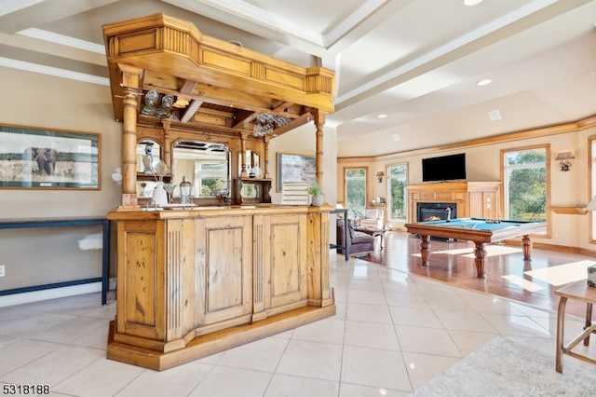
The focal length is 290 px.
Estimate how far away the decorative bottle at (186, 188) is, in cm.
317.4
